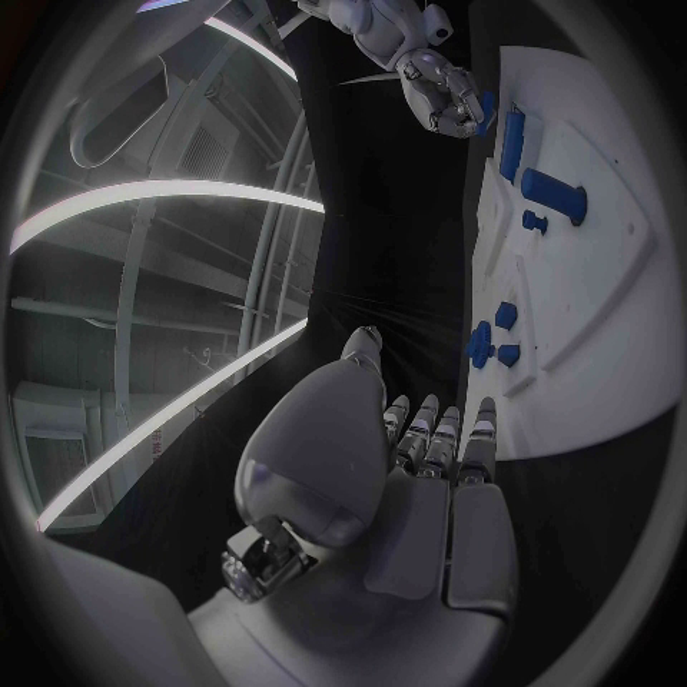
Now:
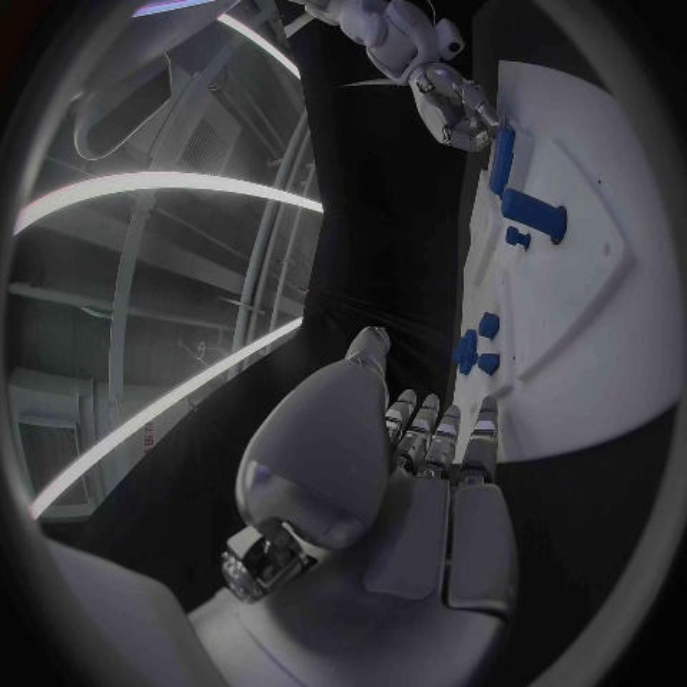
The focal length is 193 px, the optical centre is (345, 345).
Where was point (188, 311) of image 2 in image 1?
[192, 317]
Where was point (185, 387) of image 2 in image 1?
[191, 393]
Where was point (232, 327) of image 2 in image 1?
[237, 331]
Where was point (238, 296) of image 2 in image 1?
[242, 301]
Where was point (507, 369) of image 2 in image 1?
[528, 360]
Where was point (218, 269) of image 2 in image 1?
[221, 275]
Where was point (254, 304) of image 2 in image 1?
[258, 307]
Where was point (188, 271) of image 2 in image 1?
[191, 277]
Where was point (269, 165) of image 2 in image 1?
[269, 168]
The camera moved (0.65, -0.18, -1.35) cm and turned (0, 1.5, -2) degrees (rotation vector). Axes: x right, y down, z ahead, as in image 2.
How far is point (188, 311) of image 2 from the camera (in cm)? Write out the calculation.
Same point in image 1: (192, 317)
Lens distortion: too large to triangulate
Depth by eye ≈ 187.5 cm
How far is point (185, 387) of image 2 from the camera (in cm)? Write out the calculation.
Same point in image 1: (191, 393)
Lens distortion: too large to triangulate
Depth by eye ≈ 138.6 cm
